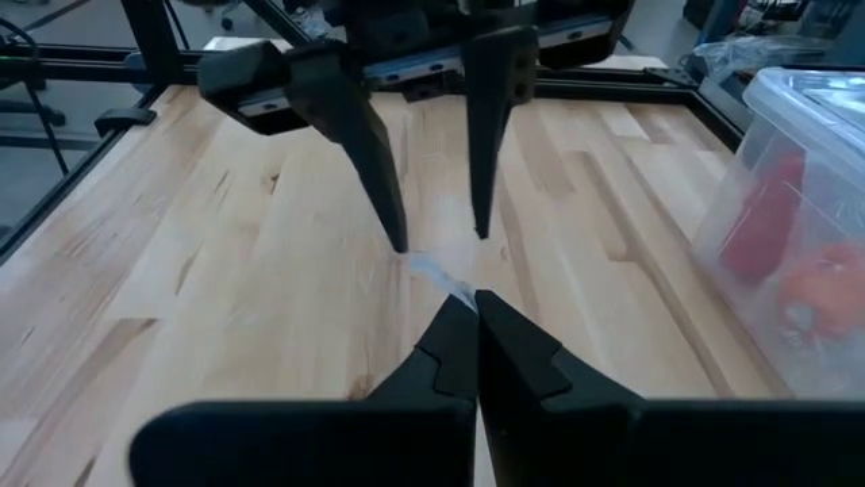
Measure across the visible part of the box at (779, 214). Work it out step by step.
Physical span ≈ 21.6 cm
Edge pixels: (779, 68), (779, 374)
Span in the image = 374 - 68 = 306 px
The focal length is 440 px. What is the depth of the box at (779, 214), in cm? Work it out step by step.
Depth = focal length · physical span / span in the image = 440 · 21.6 / 306 = 31.1 cm
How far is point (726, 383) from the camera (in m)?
0.301
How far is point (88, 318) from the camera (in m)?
0.309
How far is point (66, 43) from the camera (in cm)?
60.8
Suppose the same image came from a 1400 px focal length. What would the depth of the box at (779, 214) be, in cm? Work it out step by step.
Depth = focal length · physical span / span in the image = 1400 · 21.6 / 306 = 98.8 cm
